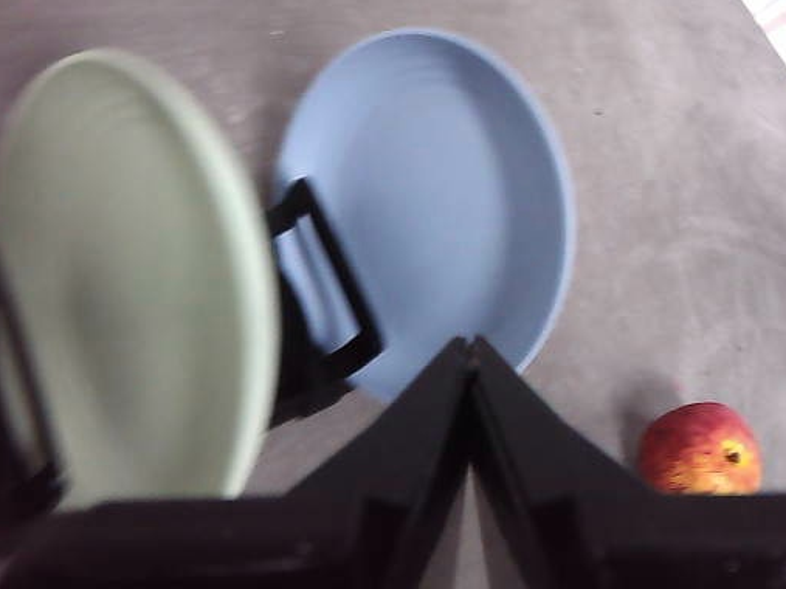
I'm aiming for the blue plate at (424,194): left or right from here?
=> For alignment with the blue plate at (424,194), the direction of travel is left.
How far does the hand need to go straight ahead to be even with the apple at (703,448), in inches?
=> The gripper's remaining advance to be level with the apple at (703,448) is 9.8 inches.
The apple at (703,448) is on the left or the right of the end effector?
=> The side of the gripper that the apple at (703,448) is on is the right.
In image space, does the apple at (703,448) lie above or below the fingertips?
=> The apple at (703,448) appears below the fingertips in the image.
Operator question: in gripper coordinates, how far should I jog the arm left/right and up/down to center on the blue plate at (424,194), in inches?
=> Aligning the claw with the blue plate at (424,194) in the gripper frame takes 1.0 inches to the left and 2.2 inches down.
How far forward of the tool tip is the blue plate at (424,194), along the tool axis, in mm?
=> The along-axis distance from the fingertips to the blue plate at (424,194) works out to 262 millimeters.
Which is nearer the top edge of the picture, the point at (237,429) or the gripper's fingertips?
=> The gripper's fingertips are nearer the top of the picture than the point at (237,429).
